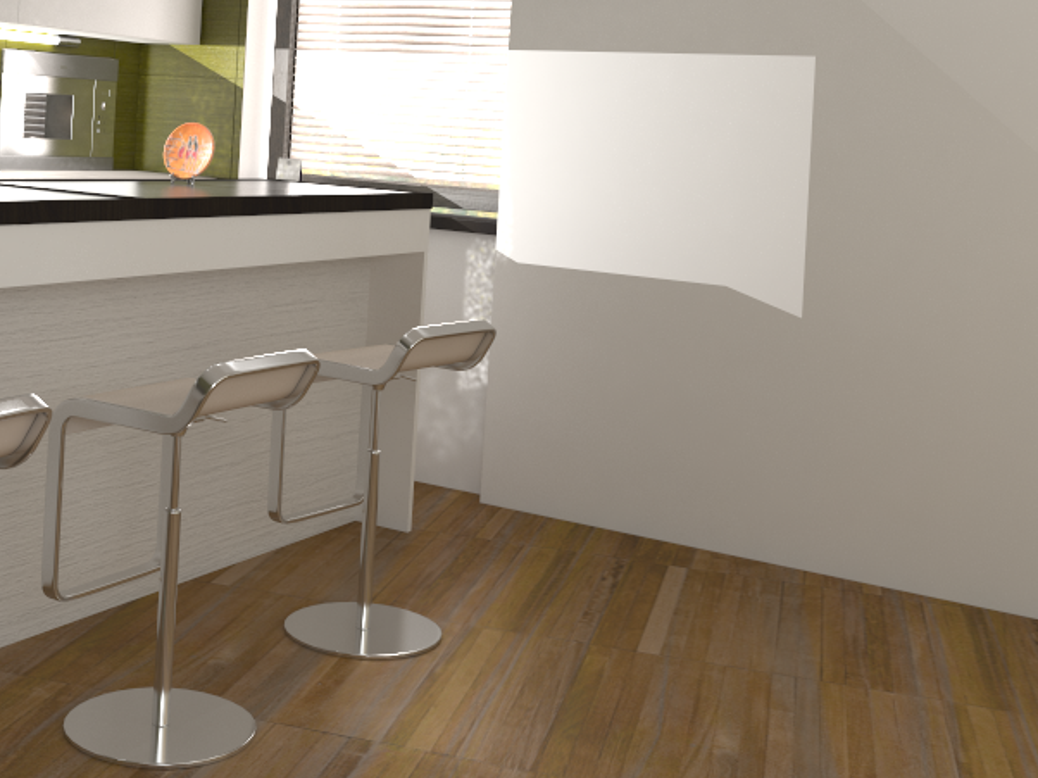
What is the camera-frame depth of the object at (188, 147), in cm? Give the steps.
Edges: (188, 122), (188, 180)
True span across the line of sight ≈ 18.2 cm
Apparent span = 180 - 122 = 58 px
Focal length ≈ 1530 px
Distance from the camera = focal length * true span / apparent span = 1530 * 18.2 / 58 = 480.1 cm
